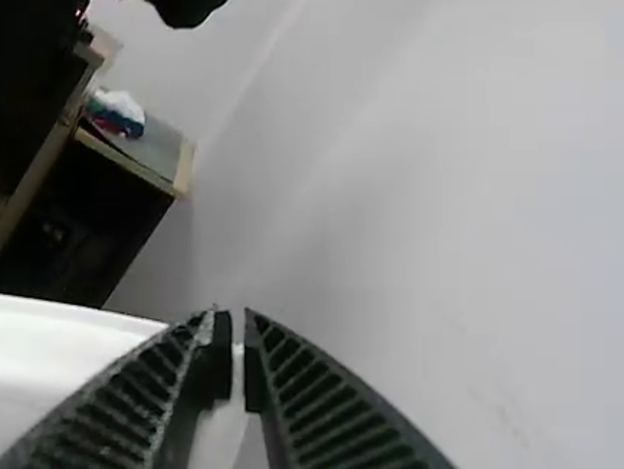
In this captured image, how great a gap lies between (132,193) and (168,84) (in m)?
0.394

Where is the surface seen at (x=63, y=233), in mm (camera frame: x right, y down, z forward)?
(-617, -1, 1596)

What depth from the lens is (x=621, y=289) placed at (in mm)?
587

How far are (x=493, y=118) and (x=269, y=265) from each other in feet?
1.700

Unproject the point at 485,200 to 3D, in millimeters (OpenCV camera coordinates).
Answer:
(206, -41, 793)

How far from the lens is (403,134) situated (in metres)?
1.013

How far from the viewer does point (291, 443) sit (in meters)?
0.093

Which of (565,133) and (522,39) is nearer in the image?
(565,133)

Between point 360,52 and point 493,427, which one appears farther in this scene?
point 360,52

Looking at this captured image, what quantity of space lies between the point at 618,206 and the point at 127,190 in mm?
1223

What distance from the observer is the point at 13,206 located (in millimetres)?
1135

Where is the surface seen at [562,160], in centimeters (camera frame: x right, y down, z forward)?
(26.7, -8.0, 71.5)

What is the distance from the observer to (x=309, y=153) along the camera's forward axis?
4.166 ft

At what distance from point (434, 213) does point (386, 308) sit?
5.49 inches

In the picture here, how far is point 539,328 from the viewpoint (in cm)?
64.2

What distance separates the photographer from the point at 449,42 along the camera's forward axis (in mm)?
1012

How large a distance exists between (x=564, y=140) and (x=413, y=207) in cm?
23.5

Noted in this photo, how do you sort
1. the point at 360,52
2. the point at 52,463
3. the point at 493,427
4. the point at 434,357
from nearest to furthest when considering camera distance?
the point at 52,463 → the point at 493,427 → the point at 434,357 → the point at 360,52

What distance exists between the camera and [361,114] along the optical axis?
115.6cm

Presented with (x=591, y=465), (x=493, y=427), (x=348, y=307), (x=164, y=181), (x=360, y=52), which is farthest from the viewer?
(x=164, y=181)

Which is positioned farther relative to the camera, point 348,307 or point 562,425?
point 348,307

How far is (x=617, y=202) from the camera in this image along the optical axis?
0.630 m

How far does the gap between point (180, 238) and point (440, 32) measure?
2.824ft
